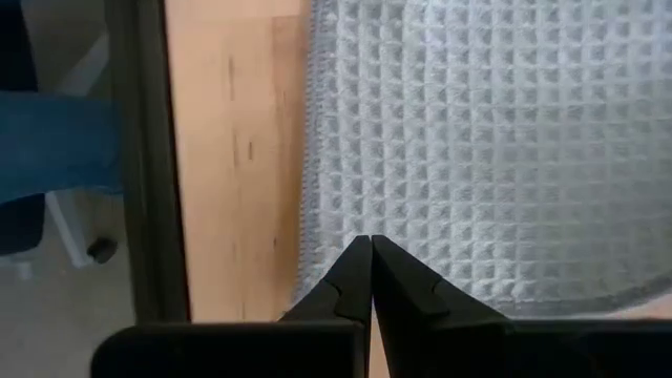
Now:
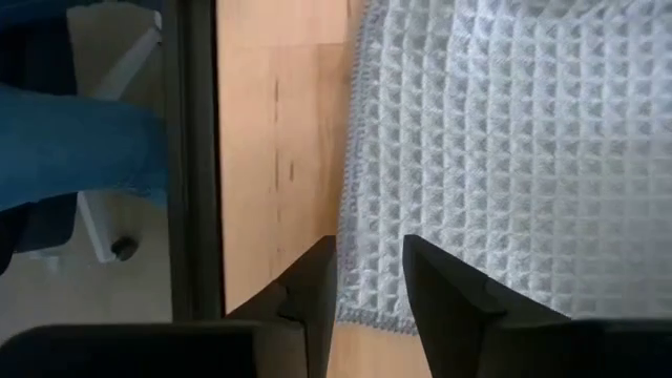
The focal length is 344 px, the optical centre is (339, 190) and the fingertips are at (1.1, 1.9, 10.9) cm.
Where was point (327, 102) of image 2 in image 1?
[283, 76]
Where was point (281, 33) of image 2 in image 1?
[234, 5]
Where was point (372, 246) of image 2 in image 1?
[336, 224]
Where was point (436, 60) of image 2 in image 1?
[393, 30]
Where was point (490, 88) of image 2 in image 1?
[449, 57]
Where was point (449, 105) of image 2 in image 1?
[408, 76]
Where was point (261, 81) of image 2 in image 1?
[215, 57]
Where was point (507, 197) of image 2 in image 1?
[469, 167]
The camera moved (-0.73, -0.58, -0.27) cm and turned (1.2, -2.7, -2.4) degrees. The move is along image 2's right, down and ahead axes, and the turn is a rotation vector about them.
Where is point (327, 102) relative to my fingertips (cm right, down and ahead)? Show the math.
In image 1: (283, 76)
Lens distortion: small
Without the rotation = (283, 76) rotated by (-1.2, 2.7, 2.4) degrees = (304, 83)
Parallax in x = 304 - 327 = -23 px
Pixels from centre = 304 - 339 = -35 px
Depth = (focal length * move right - pixels from centre * move ahead) / parallax = (344 * (-0.73) - (-35) * (-0.27)) / (-23) = (-251.12 - 9.45) / (-23) = -260.57 / (-23) = 11.3 cm
Right of the camera = (x - centre x) * depth / focal length = (327 - 339) * 11.3 / 344 = -0.4 cm
Down from the camera = (y - centre y) * depth / focal length = (102 - 190) * 11.3 / 344 = -2.9 cm
From the fingertips = (right, down, depth) - fingertips = (-0.4, -2.9, 11.3) - (1.1, 1.9, 10.9) = (-1.5, -4.8, 0.4) cm
Between the fingers? no
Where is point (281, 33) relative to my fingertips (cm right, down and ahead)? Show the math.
In image 1: (234, 5)
Lens distortion: small
Without the rotation = (234, 5) rotated by (-1.2, 2.7, 2.4) degrees = (260, 13)
Parallax in x = 260 - 281 = -21 px
Pixels from centre = 260 - 339 = -79 px
Depth = (focal length * move right - pixels from centre * move ahead) / parallax = (344 * (-0.73) - (-79) * (-0.27)) / (-21) = (-251.12 - 21.33) / (-21) = -272.45 / (-21) = 13.0 cm
Right of the camera = (x - centre x) * depth / focal length = (281 - 339) * 13.0 / 344 = -2.2 cm
Down from the camera = (y - centre y) * depth / focal length = (33 - 190) * 13.0 / 344 = -5.9 cm
From the fingertips = (right, down, depth) - fingertips = (-2.2, -5.9, 13.0) - (1.1, 1.9, 10.9) = (-3.3, -7.8, 2.1) cm
Between the fingers? no
